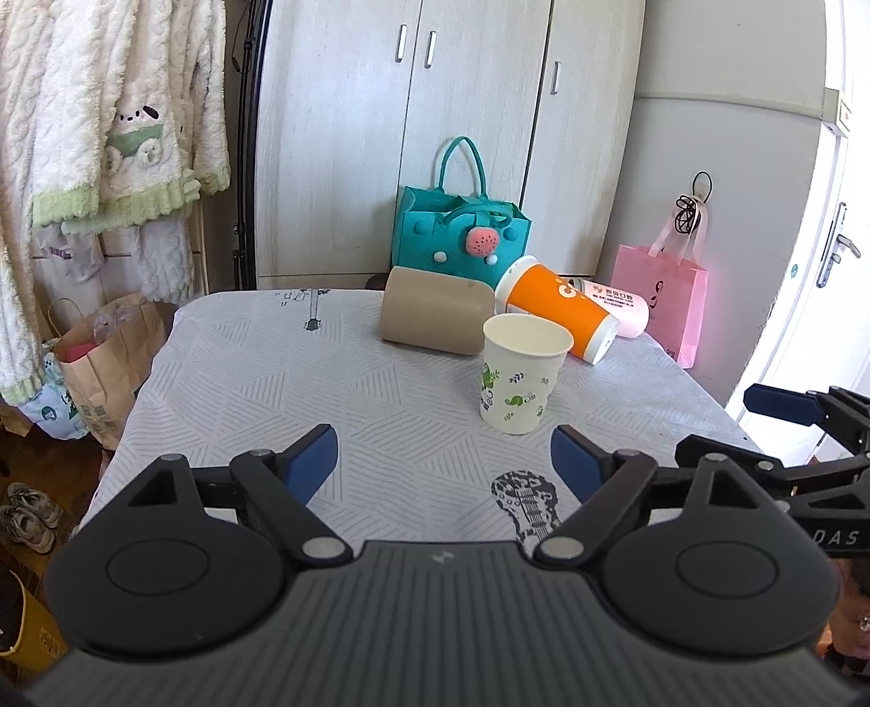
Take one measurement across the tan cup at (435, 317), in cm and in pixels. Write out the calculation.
True size ≈ 7.4 cm
Edge pixels: (429, 349), (444, 274)
Size in pixels = √((444 - 429)² + (349 - 274)²) = 76 px
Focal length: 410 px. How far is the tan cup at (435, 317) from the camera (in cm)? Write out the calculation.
Distance = focal length · true size / size in pixels = 410 · 7.4 / 76 = 39.9 cm
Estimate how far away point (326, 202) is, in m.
0.913
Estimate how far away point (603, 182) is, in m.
1.131
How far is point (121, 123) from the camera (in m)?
0.409
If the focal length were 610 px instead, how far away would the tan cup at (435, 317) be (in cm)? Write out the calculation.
Distance = focal length · true size / size in pixels = 610 · 7.4 / 76 = 59.4 cm
